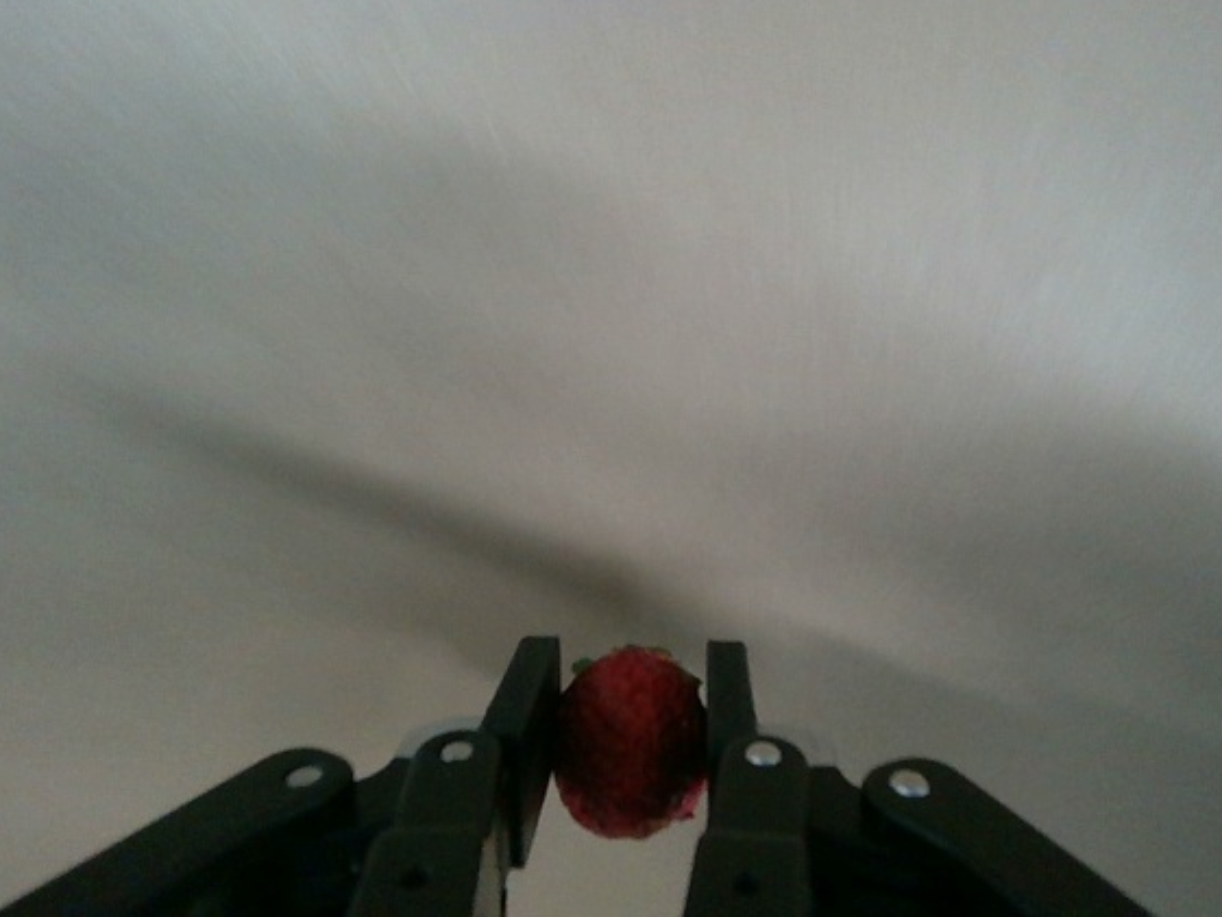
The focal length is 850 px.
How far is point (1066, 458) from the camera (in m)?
0.19
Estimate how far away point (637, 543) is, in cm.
19.1
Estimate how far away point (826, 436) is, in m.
0.19
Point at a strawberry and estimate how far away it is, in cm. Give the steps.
Position in the image: (630, 715)
Opposite edges: (629, 645), (629, 837)
Size in the image = 837 − 645 = 192 px
Physical size ≈ 3.1 cm
Distance = focal length × physical size ÷ size in the image = 850 × 3.1 ÷ 192 = 13.7 cm
